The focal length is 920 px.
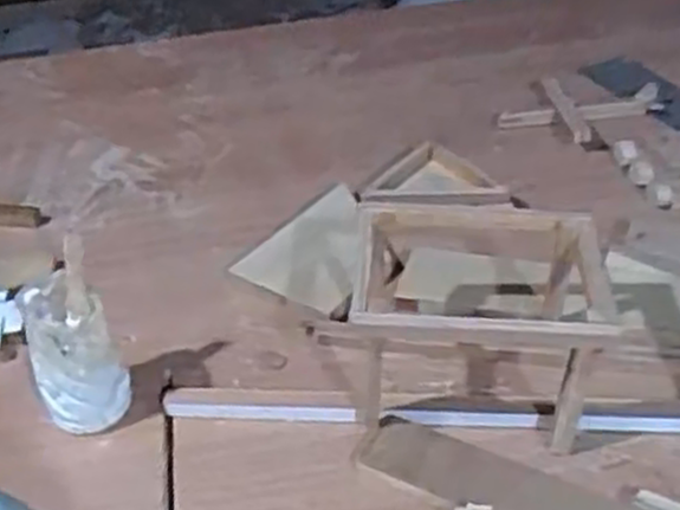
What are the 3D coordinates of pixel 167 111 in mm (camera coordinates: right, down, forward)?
(-211, -174, 1109)

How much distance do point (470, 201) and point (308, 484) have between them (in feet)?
1.054

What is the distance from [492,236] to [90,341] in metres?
0.353

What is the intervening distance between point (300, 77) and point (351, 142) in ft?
0.628

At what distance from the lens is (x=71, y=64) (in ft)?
4.027

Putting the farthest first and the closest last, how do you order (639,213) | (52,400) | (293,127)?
(293,127), (639,213), (52,400)

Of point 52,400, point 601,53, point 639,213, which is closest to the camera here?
point 52,400

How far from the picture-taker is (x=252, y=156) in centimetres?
100.7

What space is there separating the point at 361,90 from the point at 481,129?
15.8cm

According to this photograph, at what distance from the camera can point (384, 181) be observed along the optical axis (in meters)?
0.912

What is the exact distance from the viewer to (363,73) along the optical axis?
111.0cm

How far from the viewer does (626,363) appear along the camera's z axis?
2.321ft

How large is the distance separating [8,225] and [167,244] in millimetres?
170

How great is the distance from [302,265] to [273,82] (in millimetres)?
425

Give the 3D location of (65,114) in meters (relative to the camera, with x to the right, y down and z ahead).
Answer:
(-0.339, -0.173, 1.118)

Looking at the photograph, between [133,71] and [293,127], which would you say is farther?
[133,71]

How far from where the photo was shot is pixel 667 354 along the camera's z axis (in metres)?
0.706

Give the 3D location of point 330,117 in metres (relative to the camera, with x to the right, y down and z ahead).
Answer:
(-0.012, -0.157, 1.051)

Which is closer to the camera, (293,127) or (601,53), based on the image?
(293,127)

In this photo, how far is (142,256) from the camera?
0.878 metres

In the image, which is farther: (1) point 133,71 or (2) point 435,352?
(1) point 133,71

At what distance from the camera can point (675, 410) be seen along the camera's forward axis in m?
0.652

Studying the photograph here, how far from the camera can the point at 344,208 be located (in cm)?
88.5
